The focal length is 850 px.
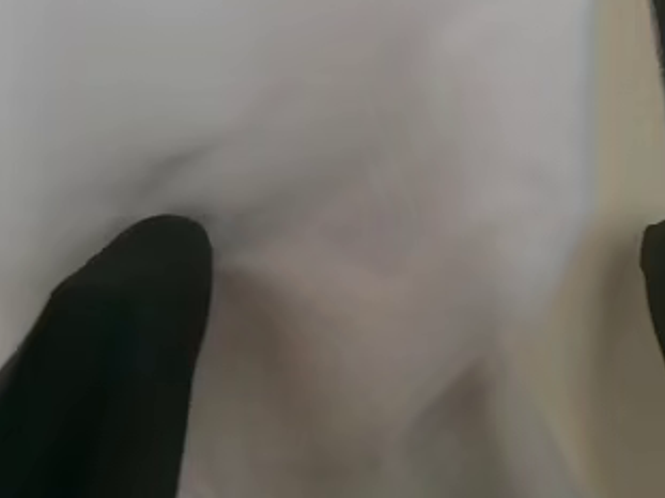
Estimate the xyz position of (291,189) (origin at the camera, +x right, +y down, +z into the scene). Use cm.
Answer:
(-0.5, -0.7, 9.7)

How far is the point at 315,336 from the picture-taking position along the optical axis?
3.91 inches

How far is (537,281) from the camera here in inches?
3.79

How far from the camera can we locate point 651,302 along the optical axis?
0.09 meters

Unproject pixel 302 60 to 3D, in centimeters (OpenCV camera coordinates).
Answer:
(-0.3, -2.2, 9.6)

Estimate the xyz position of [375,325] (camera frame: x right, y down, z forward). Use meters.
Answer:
(0.005, 0.009, 0.099)

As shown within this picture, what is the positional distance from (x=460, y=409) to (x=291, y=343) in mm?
21

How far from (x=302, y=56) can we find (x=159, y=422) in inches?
1.71

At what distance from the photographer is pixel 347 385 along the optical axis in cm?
10.0

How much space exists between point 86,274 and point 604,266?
5.8 centimetres

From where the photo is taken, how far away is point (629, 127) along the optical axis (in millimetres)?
101

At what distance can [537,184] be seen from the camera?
95 mm

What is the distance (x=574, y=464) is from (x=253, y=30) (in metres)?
0.06

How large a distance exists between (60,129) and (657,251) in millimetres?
67

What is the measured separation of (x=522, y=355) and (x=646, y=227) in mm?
20

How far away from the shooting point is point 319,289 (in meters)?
0.10

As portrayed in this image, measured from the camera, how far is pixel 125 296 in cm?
7.8

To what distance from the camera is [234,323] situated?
0.321 ft
